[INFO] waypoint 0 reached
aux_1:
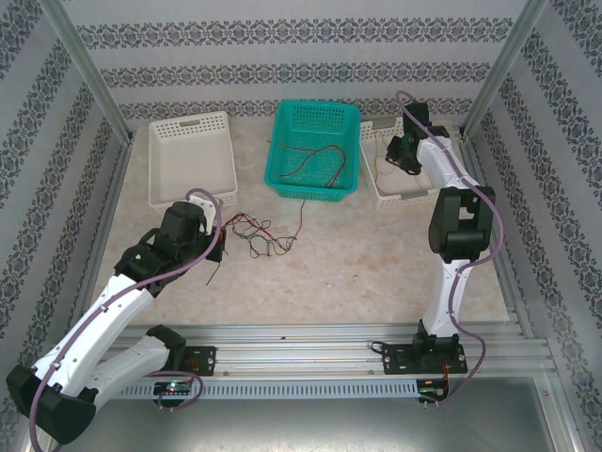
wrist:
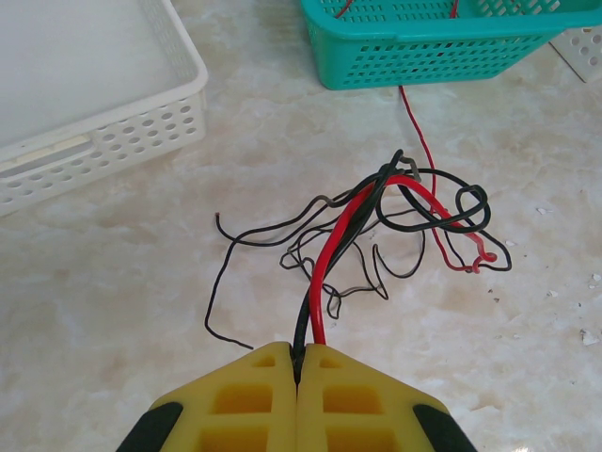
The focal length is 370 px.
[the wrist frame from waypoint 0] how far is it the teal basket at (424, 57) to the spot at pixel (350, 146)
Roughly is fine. roughly 97 millimetres
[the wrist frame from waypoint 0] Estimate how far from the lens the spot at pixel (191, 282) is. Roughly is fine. I'd estimate 291 millimetres.
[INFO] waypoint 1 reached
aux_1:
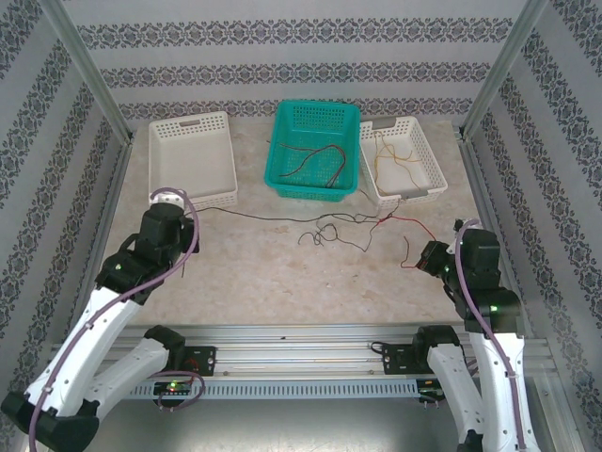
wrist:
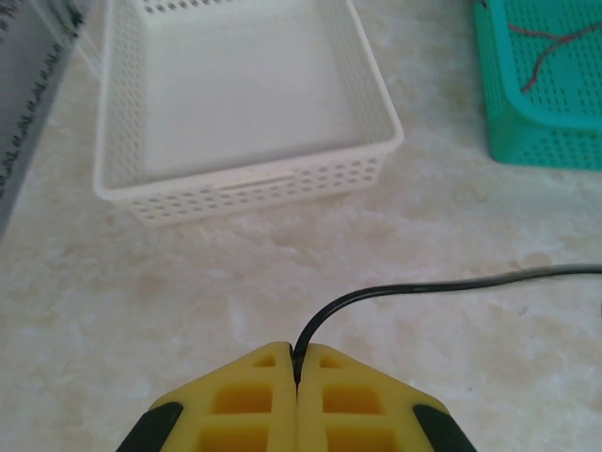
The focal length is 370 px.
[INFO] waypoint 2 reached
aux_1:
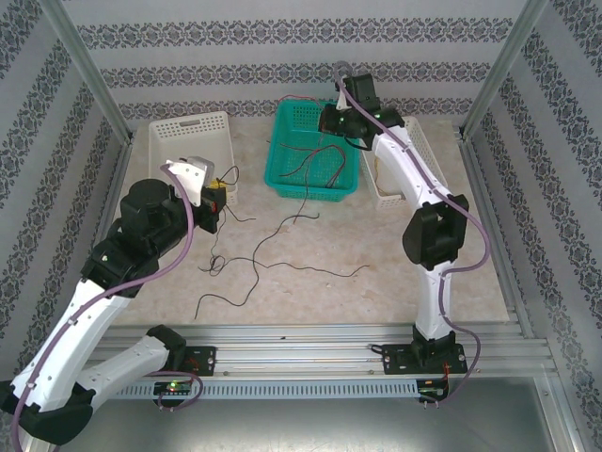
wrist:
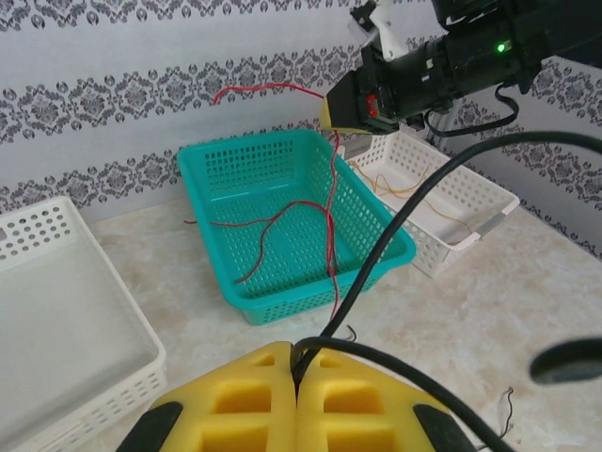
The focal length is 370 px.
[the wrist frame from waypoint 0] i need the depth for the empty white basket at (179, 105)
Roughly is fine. 272 millimetres from the camera.
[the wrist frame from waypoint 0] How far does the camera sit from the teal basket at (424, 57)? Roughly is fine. Roughly 317 millimetres.
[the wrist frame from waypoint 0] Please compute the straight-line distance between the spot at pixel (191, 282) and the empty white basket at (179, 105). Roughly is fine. approx 135 millimetres
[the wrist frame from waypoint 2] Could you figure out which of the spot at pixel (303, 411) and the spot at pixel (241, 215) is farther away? It would be the spot at pixel (241, 215).
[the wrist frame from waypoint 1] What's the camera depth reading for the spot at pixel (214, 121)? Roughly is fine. That's 419 millimetres.
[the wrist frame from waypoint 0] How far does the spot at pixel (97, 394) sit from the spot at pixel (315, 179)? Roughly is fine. Straight line: 237 millimetres.
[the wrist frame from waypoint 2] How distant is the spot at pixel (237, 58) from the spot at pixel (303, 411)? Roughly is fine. Close to 609 millimetres.
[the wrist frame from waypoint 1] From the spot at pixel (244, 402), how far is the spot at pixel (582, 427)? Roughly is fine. Just about 325 millimetres.
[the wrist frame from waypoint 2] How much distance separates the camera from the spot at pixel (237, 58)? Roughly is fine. That's 584 millimetres.
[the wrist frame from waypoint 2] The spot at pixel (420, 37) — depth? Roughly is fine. It's roughly 743 millimetres from the lens.
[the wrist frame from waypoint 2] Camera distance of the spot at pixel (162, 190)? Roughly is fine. Approximately 664 millimetres.
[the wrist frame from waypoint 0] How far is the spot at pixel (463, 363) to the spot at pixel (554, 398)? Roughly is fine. approx 75 millimetres
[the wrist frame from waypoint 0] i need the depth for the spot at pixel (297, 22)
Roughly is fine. I'd say 395 millimetres.
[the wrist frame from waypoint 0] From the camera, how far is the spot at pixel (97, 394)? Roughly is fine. Roughly 258 millimetres.
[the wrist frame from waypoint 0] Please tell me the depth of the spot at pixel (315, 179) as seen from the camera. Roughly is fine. About 332 millimetres.
